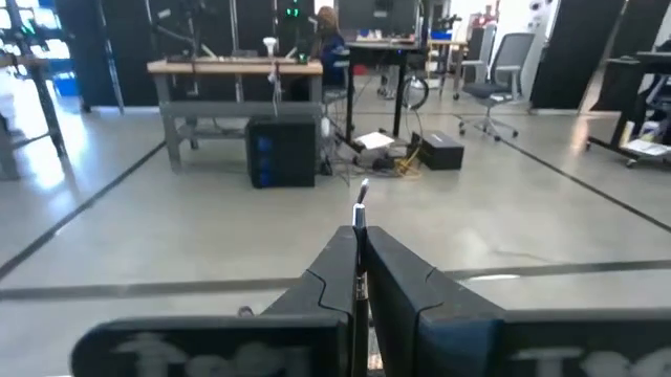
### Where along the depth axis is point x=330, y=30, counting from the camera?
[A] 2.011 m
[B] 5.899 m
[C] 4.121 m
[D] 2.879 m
D

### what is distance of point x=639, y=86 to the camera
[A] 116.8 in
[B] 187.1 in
A

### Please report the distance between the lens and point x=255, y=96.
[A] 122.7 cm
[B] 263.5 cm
B

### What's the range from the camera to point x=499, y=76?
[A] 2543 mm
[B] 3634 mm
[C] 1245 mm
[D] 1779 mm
B

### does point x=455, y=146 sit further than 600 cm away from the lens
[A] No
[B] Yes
A

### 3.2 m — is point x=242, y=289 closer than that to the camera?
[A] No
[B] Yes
B

